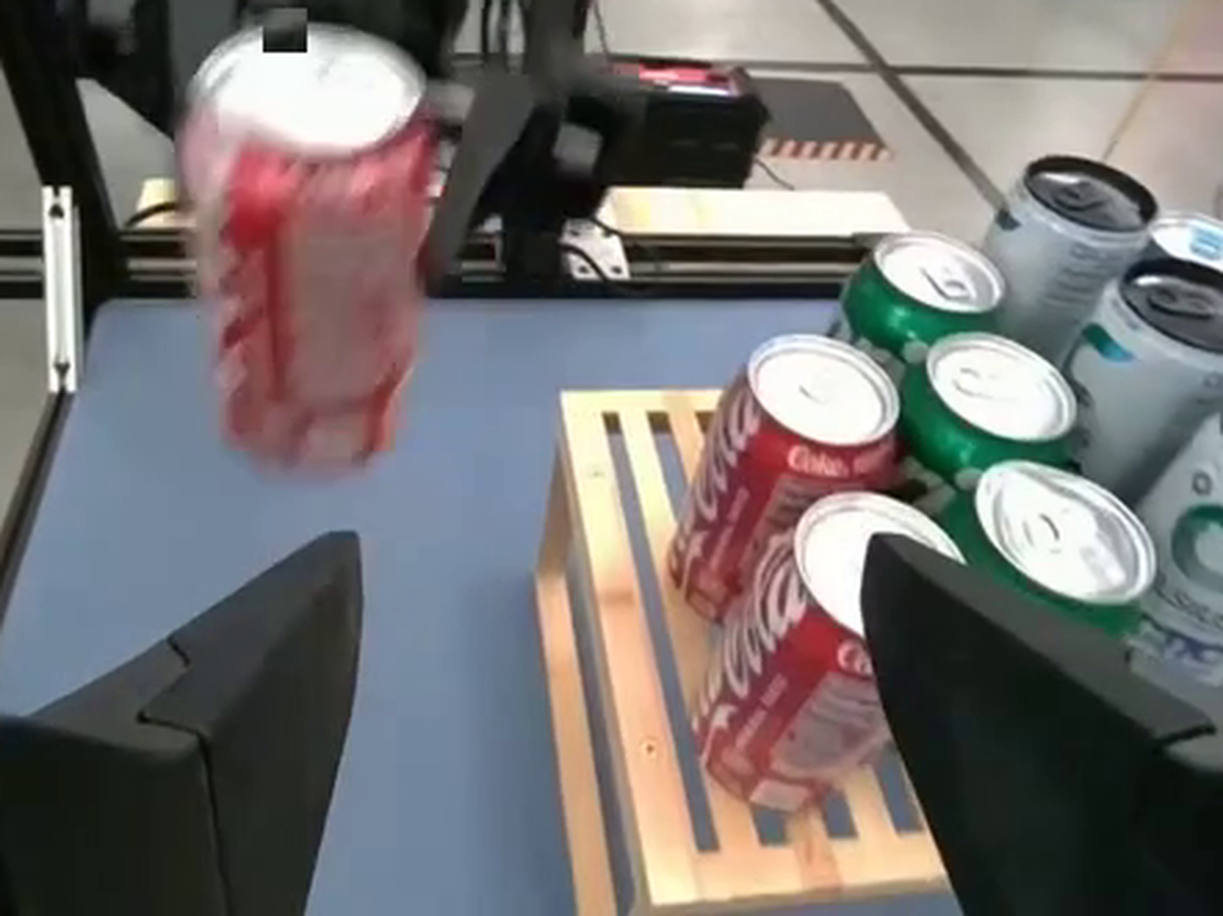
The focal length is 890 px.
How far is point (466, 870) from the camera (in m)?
0.462
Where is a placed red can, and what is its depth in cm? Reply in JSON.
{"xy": [801, 441], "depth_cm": 30.9}
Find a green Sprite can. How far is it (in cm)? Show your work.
Pixel: (925, 289)
Edge pixels: (863, 265), (959, 331)
Span in pixels = √((959 - 863)² + (331 - 265)²) = 116 px
Real span ≈ 4.9 cm
Distance from the camera = focal length · real span / span in pixels = 890 · 4.9 / 116 = 37.6 cm
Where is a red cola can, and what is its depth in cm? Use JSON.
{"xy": [311, 131], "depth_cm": 21.1}
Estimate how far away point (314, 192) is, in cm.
20.9
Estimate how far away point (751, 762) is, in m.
0.313
